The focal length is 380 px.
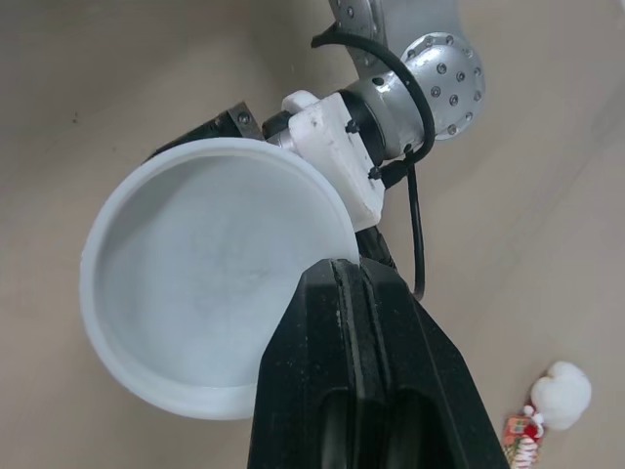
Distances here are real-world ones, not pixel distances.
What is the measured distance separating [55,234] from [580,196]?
19.53 inches

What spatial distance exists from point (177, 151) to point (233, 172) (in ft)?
0.048

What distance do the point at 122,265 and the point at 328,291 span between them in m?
0.053

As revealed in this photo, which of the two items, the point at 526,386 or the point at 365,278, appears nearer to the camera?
the point at 365,278

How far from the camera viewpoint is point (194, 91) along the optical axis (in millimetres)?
225

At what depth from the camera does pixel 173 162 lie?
8.8 cm

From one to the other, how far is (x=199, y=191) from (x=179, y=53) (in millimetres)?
163

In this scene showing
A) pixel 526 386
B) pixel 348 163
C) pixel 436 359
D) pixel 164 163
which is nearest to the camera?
pixel 436 359

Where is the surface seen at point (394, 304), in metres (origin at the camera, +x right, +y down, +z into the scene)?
(0.015, 0.013, 0.070)

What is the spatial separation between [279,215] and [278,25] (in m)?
0.199

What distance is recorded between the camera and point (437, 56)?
19.5cm

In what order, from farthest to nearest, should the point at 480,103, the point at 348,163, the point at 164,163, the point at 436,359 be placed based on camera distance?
the point at 480,103
the point at 348,163
the point at 164,163
the point at 436,359

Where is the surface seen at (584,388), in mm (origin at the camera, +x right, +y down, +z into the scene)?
(272, 154, 379)

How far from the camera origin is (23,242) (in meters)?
0.184

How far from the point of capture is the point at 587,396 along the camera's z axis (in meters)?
0.378

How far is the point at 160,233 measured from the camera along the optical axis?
0.319 feet

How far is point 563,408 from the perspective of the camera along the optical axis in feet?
1.214

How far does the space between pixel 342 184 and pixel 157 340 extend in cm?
8.6

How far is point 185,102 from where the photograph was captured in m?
0.222

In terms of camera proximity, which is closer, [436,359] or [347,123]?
[436,359]

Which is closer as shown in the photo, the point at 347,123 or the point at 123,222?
the point at 123,222

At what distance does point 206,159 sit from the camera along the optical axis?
3.62 inches

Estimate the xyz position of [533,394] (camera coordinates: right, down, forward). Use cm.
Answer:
(22.2, 16.1, 38.2)
